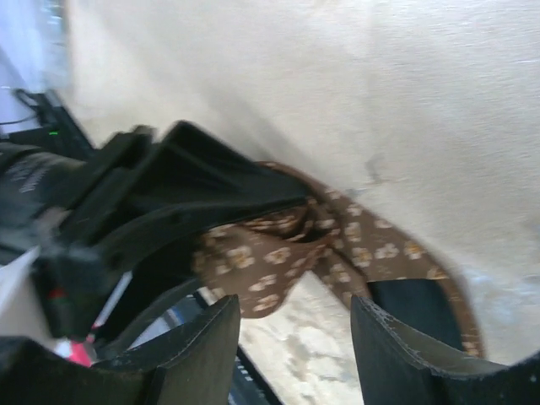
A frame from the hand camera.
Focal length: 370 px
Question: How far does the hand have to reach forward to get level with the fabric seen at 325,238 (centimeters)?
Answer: Around 5.2 cm to go.

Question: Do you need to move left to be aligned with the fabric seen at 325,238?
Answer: No.

